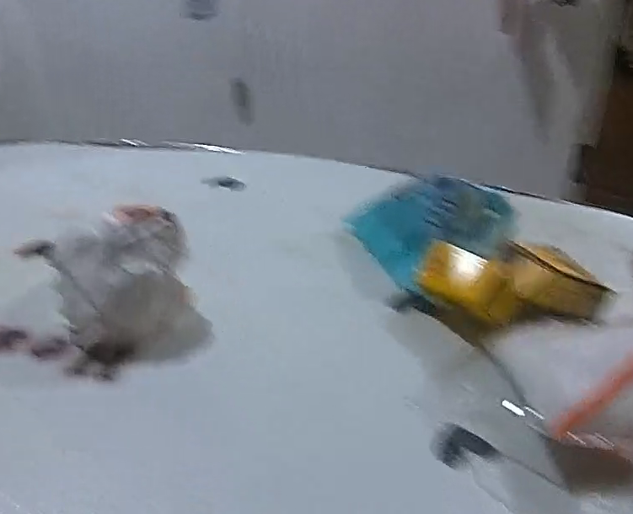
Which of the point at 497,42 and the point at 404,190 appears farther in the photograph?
the point at 497,42

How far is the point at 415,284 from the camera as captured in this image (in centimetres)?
35.3

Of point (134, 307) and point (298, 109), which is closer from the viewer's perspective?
point (134, 307)

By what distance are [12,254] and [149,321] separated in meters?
0.157

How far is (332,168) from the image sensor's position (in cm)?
56.0

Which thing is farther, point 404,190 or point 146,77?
point 146,77

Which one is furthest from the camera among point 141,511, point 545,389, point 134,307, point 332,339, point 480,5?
point 480,5

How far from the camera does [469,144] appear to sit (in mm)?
1062

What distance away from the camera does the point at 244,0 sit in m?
1.030

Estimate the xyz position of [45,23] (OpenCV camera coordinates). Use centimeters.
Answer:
(-50.7, -48.0, 108.9)

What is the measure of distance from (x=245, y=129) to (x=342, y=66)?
20.8 centimetres

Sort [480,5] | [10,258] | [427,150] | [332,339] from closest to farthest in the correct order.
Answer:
[332,339] → [10,258] → [480,5] → [427,150]

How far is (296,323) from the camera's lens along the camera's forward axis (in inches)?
12.47

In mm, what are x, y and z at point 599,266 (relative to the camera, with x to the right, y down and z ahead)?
(206, -1, 431)

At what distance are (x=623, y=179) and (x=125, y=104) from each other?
8.762ft

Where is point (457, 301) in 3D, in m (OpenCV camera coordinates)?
(0.072, 0.021, 0.318)

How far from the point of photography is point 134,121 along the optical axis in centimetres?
114.7

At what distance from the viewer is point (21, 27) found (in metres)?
1.098

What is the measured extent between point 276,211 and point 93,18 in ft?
2.760

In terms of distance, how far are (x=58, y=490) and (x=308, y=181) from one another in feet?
1.206

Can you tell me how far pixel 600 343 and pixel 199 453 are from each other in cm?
16.9

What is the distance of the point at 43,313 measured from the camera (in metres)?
0.309

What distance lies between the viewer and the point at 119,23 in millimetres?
1075
